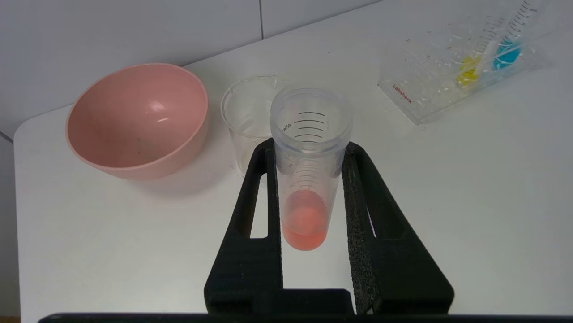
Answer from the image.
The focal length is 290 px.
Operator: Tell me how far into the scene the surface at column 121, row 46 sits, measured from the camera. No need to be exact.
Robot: I'd say 38 centimetres.
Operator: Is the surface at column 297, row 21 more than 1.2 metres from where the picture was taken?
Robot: No
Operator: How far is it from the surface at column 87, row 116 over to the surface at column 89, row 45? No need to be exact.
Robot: 10 centimetres
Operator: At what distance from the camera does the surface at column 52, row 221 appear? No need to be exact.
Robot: Depth: 33 centimetres.
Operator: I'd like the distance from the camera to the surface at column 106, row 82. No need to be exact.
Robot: Roughly 34 centimetres from the viewpoint.
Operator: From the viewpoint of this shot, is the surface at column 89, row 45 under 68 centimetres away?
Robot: Yes
